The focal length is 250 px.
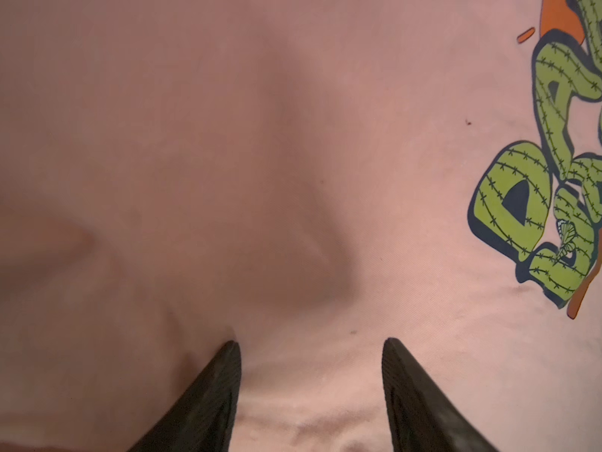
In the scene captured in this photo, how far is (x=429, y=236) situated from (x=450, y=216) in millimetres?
16

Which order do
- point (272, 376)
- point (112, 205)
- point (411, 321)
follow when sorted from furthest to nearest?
1. point (411, 321)
2. point (272, 376)
3. point (112, 205)

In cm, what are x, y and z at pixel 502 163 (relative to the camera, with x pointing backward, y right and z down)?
(-13.2, 11.0, -3.2)

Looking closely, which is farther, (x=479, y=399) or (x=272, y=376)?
(x=479, y=399)

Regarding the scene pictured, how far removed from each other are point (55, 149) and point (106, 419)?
0.079m

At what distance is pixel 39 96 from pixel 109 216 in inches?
1.25

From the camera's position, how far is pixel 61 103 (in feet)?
0.221

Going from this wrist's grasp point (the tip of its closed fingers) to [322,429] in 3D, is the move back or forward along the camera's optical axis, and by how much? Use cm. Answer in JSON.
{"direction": "forward", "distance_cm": 2.4}

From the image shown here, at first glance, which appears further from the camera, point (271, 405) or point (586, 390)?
point (586, 390)

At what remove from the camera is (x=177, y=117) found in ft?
0.252

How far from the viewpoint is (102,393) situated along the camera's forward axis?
0.277ft

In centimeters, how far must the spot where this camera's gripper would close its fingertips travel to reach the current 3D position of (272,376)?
1.9

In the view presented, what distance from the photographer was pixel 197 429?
6.6 centimetres

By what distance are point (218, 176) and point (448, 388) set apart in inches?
6.45

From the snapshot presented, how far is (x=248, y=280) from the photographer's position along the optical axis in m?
0.094

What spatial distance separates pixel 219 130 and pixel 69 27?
0.041 m

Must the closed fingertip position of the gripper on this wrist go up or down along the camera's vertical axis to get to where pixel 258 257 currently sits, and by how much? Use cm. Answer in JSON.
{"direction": "up", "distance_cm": 3.6}

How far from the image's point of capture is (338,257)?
0.349ft

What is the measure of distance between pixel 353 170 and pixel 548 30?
14.4 cm

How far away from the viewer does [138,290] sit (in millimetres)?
82

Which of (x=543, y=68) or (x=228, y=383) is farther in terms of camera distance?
(x=543, y=68)

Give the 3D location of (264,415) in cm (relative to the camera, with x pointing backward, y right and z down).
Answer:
(-10.7, -1.5, 7.2)

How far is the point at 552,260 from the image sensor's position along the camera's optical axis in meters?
0.168

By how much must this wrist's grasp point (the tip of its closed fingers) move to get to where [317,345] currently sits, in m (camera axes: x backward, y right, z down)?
(-0.014, 0.004, 0.001)

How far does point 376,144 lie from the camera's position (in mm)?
103

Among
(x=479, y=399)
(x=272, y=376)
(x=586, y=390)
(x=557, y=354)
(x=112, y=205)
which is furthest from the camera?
(x=586, y=390)

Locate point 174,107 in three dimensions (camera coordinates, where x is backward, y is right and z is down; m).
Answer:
(-0.076, -0.038, -0.033)
